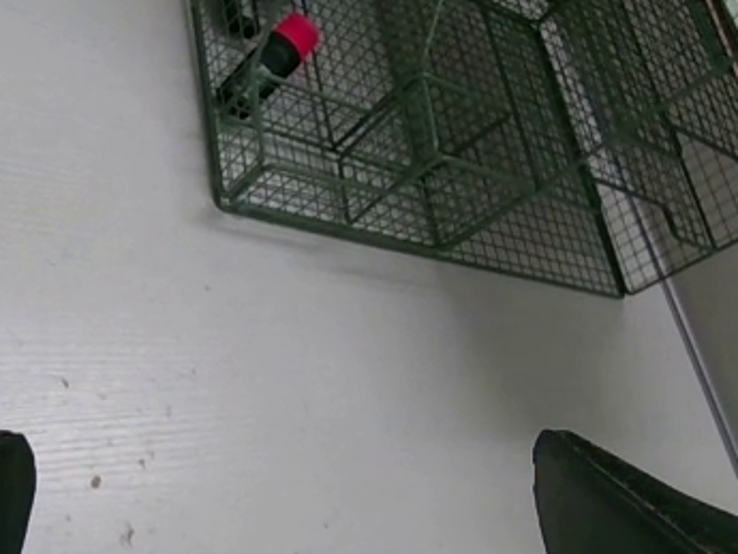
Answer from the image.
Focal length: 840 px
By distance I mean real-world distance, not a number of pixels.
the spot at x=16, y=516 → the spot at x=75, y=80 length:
35.4 centimeters
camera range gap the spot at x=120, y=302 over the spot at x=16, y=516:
26.2 centimeters
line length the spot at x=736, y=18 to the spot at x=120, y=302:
34.2 centimeters
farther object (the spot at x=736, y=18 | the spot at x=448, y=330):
the spot at x=448, y=330
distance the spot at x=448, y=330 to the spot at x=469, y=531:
13.3 centimeters
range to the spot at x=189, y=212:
45.3 centimeters
